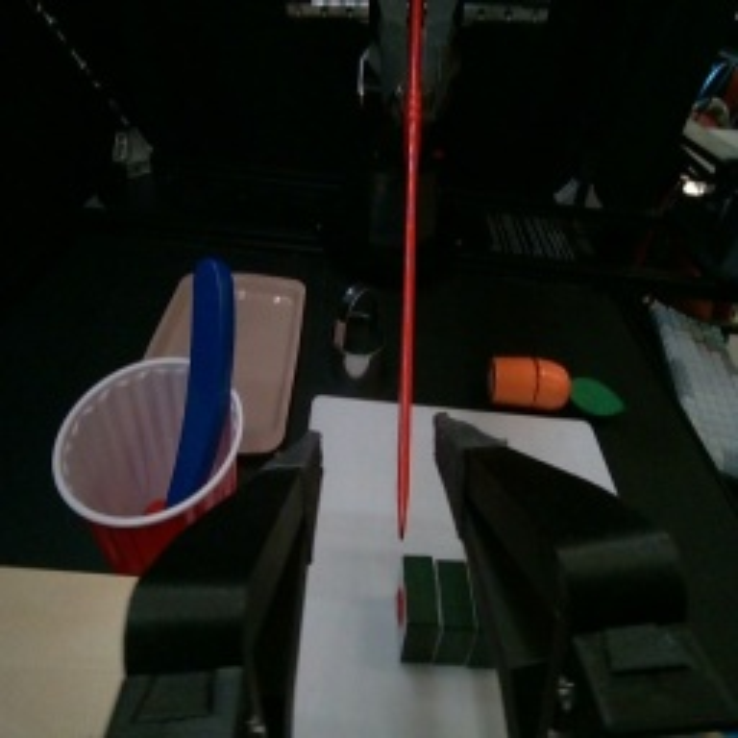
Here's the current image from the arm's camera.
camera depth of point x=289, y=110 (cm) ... 71.3
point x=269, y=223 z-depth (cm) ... 62.7
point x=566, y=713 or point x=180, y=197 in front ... point x=566, y=713
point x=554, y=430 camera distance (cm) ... 40.8
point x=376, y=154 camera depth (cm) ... 53.0
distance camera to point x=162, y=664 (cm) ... 6.9
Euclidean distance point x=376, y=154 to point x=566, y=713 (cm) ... 51.5
